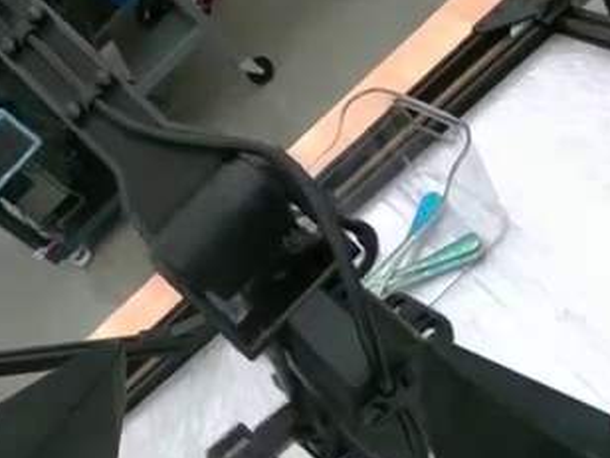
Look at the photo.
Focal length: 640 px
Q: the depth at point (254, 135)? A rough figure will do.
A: 104 inches
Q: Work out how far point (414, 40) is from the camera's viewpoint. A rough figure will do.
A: 32 inches
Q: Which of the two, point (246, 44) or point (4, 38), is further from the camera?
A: point (246, 44)
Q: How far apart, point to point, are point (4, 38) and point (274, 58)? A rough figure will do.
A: 105 inches
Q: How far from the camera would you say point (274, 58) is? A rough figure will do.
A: 115 inches
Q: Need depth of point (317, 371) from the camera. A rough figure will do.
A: 12 inches
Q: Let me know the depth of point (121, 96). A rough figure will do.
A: 13 inches
